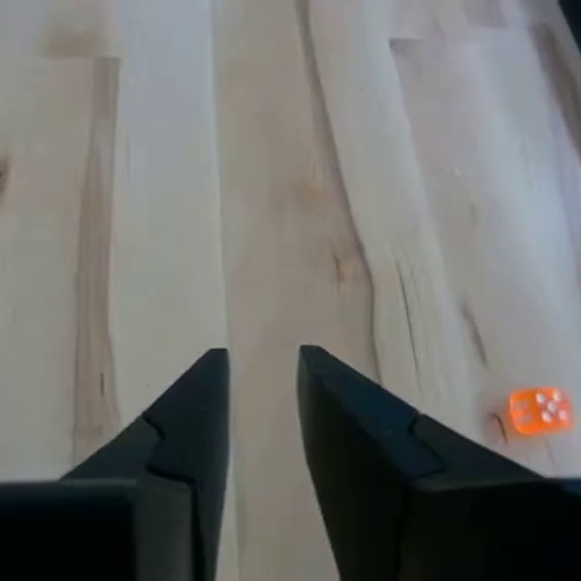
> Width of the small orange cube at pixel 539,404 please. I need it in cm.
about 1.5 cm
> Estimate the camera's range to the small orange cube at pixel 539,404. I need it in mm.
about 185 mm
